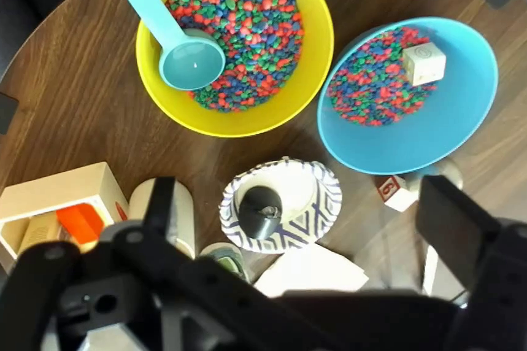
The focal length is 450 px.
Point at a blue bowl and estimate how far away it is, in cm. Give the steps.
Position in the image: (460, 100)
Edge pixels: (384, 26), (430, 164)
Size in the image = √((430 - 384)² + (164 - 26)²) = 145 px
Real size ≈ 15.6 cm
Depth = focal length · real size / size in the image = 450 · 15.6 / 145 = 48.4 cm
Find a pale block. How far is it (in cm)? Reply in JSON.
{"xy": [424, 64], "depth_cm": 44.4}
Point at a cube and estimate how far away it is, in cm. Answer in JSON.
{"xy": [397, 194], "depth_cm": 55.2}
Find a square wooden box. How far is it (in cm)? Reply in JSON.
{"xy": [53, 189], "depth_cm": 51.2}
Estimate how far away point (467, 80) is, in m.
0.454
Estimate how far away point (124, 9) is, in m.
0.434
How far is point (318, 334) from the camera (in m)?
0.074
